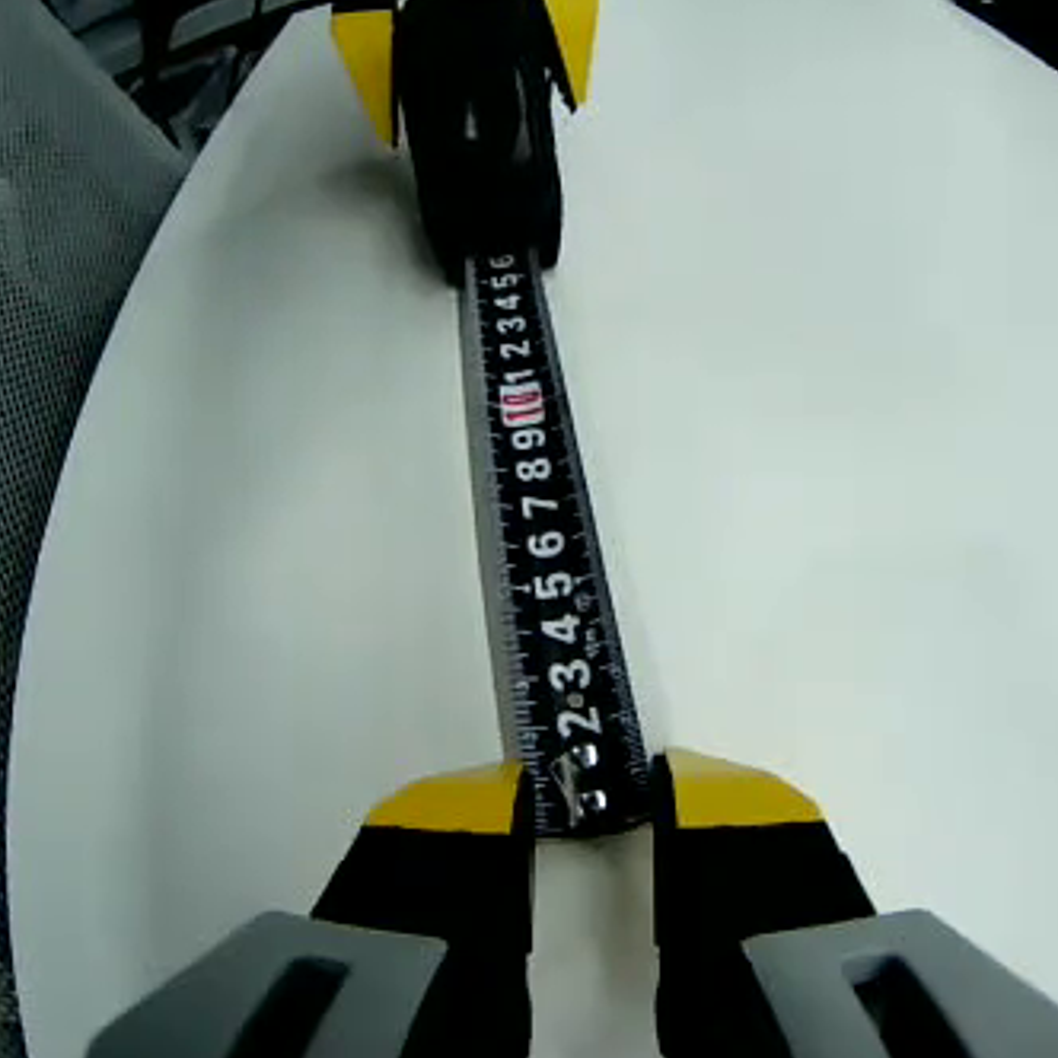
### I'm curious how wide the tape measure is. I need it in m. Just the number.
0.025

### Let me know the depth of the tape measure. I need it in m. Just the number.
0.133

